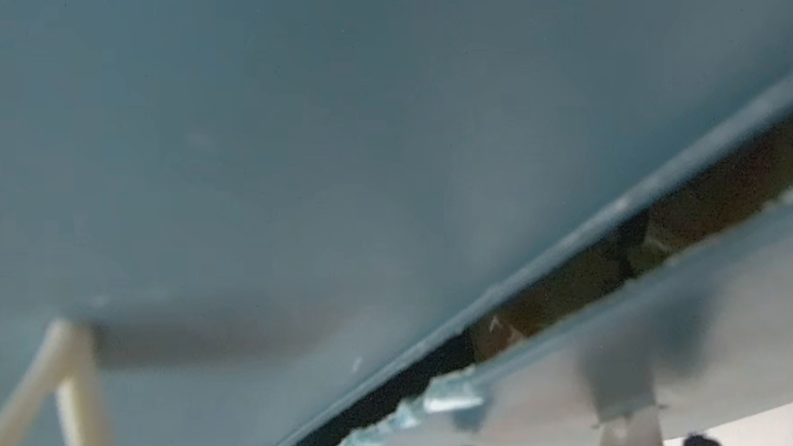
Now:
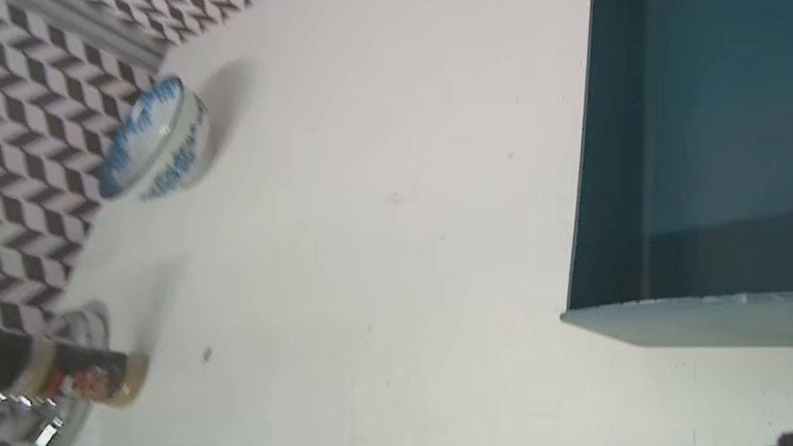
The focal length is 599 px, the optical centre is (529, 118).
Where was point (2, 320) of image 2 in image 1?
out of view
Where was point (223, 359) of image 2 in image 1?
out of view
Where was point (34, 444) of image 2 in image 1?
out of view
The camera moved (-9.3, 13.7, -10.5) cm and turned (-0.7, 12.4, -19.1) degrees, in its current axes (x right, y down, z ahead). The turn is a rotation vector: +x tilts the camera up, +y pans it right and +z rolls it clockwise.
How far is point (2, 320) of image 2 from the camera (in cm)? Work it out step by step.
Same point in image 1: out of view, so can't triangulate
Depth ≈ 63.8 cm
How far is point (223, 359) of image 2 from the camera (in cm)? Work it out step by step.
Same point in image 1: out of view, so can't triangulate
Depth ≈ 42.4 cm
